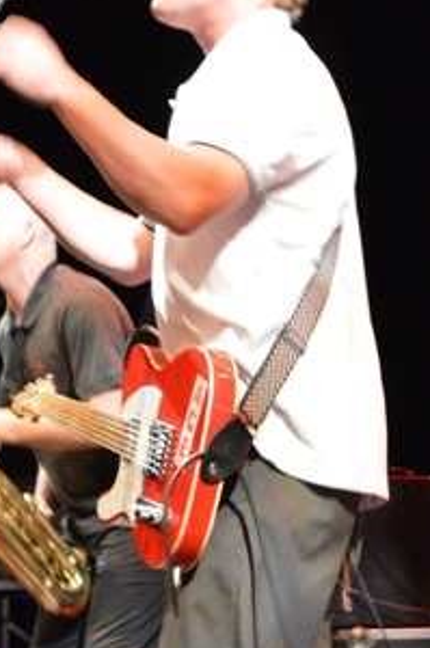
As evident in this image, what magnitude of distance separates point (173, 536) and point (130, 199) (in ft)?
1.60

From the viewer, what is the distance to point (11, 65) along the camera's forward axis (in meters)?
2.65

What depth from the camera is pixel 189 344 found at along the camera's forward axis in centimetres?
281

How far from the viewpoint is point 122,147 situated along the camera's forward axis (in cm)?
259

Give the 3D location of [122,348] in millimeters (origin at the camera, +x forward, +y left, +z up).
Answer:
(4981, 252, -68)

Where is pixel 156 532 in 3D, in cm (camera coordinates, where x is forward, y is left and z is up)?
(272, 9, -31)

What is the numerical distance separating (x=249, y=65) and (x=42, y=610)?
116 inches

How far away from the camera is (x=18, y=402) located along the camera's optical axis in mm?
4516

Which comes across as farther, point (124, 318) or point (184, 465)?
point (124, 318)

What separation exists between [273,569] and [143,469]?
0.99ft

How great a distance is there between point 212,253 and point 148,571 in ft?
7.93

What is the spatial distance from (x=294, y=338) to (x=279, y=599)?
384 mm

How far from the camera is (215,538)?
265 cm

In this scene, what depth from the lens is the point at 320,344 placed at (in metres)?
2.74

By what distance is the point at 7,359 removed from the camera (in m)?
5.21

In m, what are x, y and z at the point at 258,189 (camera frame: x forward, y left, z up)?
(2.73, -0.06, 0.20)

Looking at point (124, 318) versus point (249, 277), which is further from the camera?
point (124, 318)

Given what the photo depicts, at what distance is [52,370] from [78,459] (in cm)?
26

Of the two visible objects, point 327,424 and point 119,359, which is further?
point 119,359

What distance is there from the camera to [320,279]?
9.08 ft

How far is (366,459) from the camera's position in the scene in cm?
275
